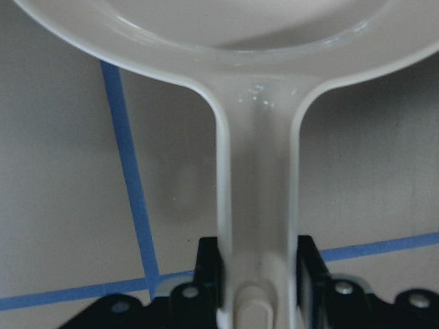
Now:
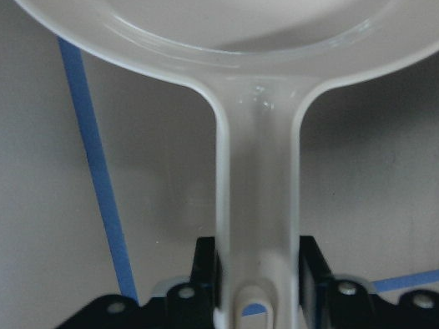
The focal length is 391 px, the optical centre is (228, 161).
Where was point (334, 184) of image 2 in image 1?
[341, 147]
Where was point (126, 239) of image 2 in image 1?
[146, 197]
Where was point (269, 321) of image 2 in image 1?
moved
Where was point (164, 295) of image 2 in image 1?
on the gripper
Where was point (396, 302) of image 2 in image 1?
on the gripper
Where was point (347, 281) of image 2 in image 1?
on the gripper
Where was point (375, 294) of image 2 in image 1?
on the gripper
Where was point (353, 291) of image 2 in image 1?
on the gripper
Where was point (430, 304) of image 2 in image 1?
on the gripper
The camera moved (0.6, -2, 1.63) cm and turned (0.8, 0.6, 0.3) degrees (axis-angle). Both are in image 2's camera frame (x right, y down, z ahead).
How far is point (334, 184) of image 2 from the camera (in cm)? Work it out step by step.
Match in image 1: (341, 147)
Lens distortion: small
With the camera's turn undone = (341, 147) rotated by (-0.8, -0.6, -0.3) degrees = (336, 152)
Shift in y = 152 − 184 = -32 px
Pixels from centre = 152 − 161 = -9 px
Depth = (focal length × move down − pixels from centre × move ahead) ÷ shift = (391 × (-2) − (-9) × 1.63) ÷ (-32) = (-782 − (-14.67)) ÷ (-32) = -767.33 ÷ (-32) = 24.0 cm
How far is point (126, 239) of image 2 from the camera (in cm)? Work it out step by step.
Match in image 1: (146, 197)
Lens distortion: small
With the camera's turn undone = (146, 197) rotated by (-0.8, -0.6, -0.3) degrees = (142, 203)
Shift in y = 203 − 239 = -36 px
Pixels from centre = 203 − 161 = 42 px
Depth = (focal length × move down − pixels from centre × move ahead) ÷ shift = (391 × (-2) − 42 × 1.63) ÷ (-36) = (-782 − 68.46) ÷ (-36) = -850.46 ÷ (-36) = 23.6 cm
